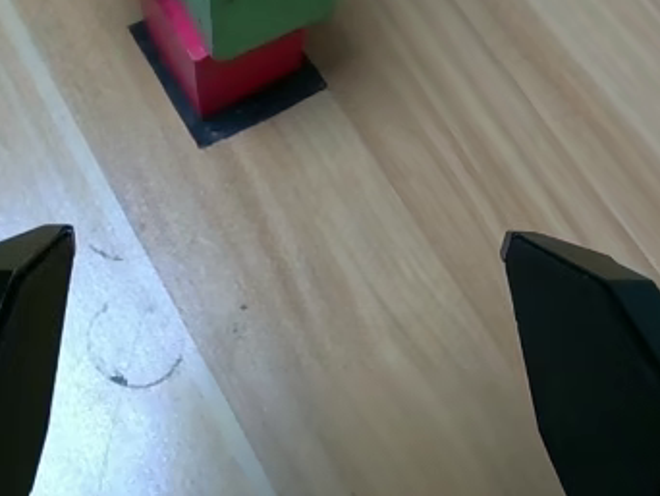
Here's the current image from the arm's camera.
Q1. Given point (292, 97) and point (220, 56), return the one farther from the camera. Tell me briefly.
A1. The farther one is point (292, 97).

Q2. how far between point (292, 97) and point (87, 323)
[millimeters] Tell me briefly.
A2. I get 99 mm.

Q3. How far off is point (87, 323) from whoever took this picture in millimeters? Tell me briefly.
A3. Looks like 226 mm.

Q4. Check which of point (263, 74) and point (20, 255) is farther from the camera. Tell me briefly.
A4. Point (263, 74) is deeper.

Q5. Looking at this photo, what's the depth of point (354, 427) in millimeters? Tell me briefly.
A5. Approximately 227 mm.

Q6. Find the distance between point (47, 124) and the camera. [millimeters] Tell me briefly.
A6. That's 240 mm.

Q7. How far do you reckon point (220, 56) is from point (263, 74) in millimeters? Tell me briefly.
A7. approx 36 mm

